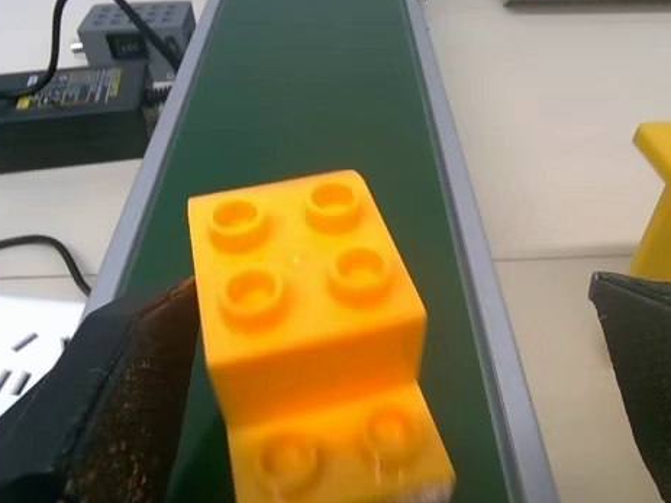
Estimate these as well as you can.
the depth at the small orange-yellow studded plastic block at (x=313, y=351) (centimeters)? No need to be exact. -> 8 centimeters.
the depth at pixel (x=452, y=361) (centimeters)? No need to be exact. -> 12 centimeters.
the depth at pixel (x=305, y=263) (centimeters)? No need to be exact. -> 9 centimeters.
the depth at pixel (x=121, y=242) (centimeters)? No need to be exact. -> 15 centimeters.
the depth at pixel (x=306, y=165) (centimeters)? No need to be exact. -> 17 centimeters.
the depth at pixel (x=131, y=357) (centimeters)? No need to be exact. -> 8 centimeters.
